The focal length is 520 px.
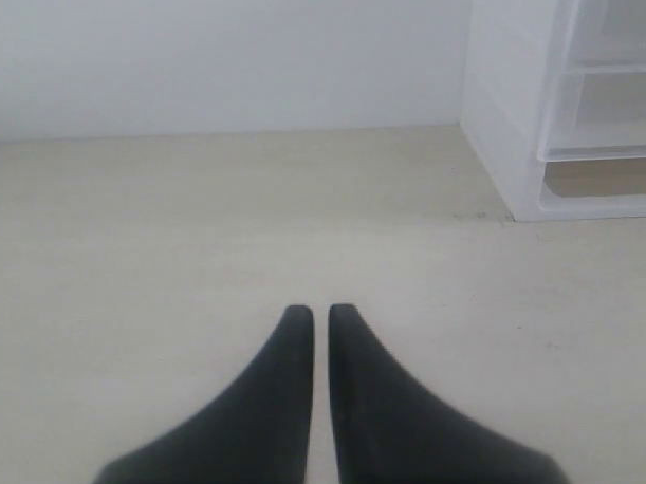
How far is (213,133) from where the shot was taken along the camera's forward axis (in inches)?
26.52

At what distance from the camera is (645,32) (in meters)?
0.401

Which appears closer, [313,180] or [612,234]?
[612,234]

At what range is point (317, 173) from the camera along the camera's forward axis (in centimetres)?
57.4

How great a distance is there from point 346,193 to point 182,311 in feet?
0.698

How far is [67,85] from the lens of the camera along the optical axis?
2.107 feet

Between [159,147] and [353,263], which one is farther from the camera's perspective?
[159,147]

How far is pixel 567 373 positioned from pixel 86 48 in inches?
23.92

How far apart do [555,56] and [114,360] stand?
390 mm

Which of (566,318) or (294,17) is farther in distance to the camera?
(294,17)

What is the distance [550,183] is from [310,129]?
301 millimetres

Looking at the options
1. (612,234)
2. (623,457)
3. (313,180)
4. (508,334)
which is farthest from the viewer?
(313,180)

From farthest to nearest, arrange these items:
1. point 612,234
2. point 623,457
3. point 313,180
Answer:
1. point 313,180
2. point 612,234
3. point 623,457

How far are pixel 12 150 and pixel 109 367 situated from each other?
43.6 cm

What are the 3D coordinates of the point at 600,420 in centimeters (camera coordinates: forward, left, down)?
(30.7, -15.9, 10.2)

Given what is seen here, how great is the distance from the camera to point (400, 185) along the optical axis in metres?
0.542

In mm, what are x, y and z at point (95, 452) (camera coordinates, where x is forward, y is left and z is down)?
(306, 130, 120)

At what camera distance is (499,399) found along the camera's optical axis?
12.69 inches

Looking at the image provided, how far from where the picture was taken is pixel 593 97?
16.60 inches

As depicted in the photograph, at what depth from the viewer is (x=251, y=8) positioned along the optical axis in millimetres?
588

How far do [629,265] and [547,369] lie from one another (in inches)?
5.57

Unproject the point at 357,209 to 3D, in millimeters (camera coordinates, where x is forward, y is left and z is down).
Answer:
(508, -34, -32)

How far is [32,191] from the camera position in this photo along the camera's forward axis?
568 mm
